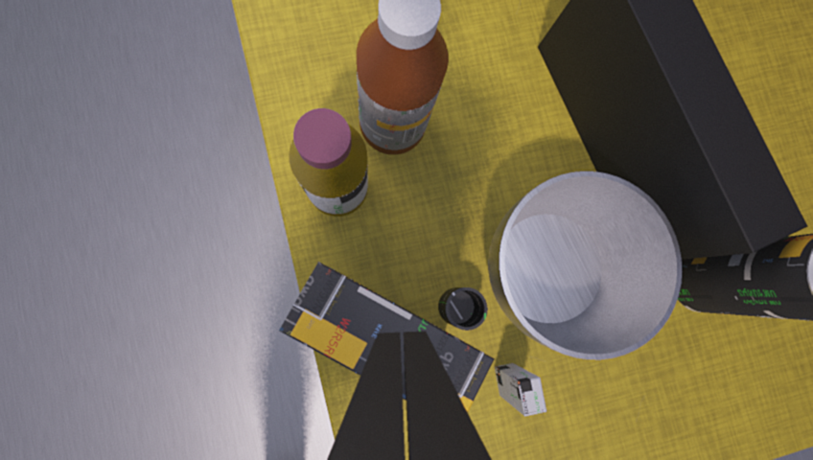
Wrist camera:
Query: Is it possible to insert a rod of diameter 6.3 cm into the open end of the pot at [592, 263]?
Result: Yes
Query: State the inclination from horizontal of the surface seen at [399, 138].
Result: 90°
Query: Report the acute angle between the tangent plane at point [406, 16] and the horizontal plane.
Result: 0°
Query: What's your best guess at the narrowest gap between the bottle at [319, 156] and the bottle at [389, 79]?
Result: 1.9 cm
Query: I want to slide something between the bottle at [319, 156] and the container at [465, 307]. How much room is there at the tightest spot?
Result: 9.5 cm
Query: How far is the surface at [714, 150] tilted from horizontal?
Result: 0°
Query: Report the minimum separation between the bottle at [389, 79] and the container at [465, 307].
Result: 11.6 cm
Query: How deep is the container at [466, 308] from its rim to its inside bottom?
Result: 3.5 cm
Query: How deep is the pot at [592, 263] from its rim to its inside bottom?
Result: 7.5 cm
